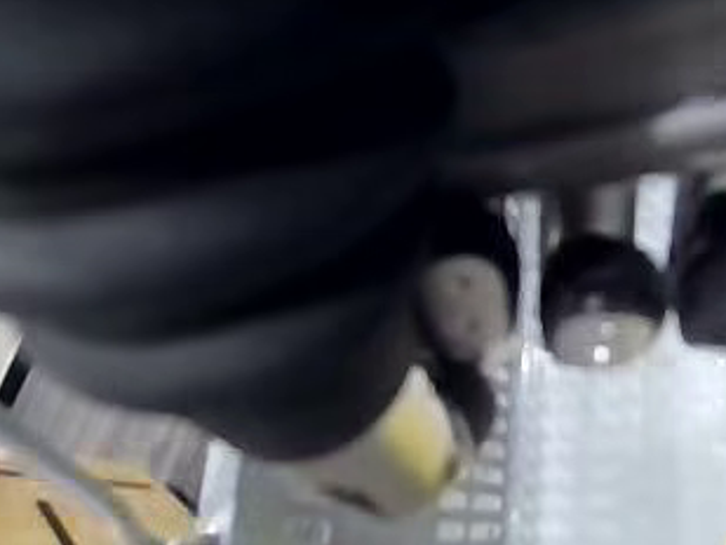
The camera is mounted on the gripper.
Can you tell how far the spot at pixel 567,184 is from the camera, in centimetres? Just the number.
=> 7
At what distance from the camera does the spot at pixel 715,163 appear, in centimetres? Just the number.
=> 6
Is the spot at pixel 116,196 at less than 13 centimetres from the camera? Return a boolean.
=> true
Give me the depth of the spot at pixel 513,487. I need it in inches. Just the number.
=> 13
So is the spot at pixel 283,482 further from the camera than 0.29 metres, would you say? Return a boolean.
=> false
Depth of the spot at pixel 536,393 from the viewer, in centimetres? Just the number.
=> 34
